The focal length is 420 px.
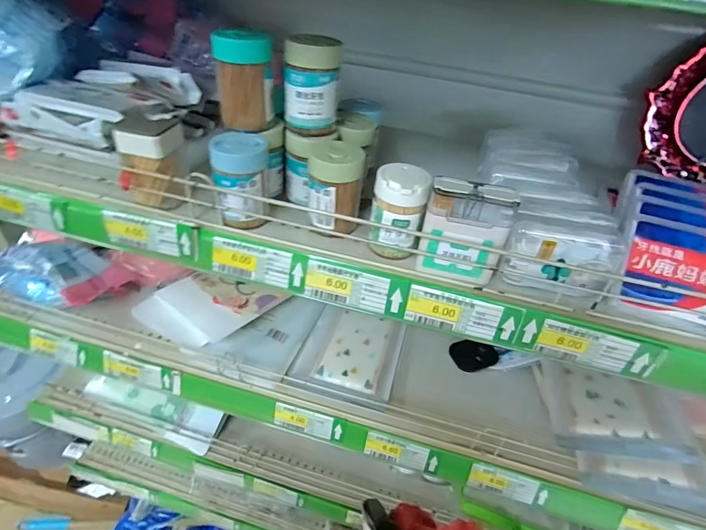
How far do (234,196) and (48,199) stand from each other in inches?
8.15

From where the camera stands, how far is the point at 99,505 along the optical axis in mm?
1299

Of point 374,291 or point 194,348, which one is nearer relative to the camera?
point 374,291

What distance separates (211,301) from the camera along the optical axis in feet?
1.973

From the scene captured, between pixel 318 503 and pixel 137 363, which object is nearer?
pixel 137 363

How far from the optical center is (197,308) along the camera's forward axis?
0.592 meters

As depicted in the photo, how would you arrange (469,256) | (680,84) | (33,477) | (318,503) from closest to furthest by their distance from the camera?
(469,256), (680,84), (318,503), (33,477)

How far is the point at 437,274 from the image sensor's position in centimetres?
37.2

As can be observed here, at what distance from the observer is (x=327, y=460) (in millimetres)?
742

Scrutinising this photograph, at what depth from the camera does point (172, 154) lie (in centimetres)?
39.2

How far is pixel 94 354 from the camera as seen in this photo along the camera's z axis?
0.592 meters

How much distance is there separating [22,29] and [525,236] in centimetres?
55.3

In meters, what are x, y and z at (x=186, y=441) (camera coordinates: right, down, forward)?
(-0.293, 0.309, 0.730)

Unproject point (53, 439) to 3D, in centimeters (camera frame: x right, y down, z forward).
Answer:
(-87.5, 50.9, 120.9)

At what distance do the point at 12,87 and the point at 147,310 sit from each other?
1.032 feet

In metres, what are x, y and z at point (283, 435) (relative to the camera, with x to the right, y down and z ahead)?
(-0.123, 0.301, 0.739)

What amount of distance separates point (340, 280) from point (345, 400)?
0.226 metres

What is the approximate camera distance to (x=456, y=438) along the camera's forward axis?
20.59 inches

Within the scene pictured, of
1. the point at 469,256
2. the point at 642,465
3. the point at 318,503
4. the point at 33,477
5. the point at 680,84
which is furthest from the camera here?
the point at 33,477

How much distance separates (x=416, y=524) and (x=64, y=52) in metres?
0.629

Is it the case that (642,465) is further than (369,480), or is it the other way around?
(369,480)

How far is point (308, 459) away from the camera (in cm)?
74.1

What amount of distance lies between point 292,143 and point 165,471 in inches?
33.03
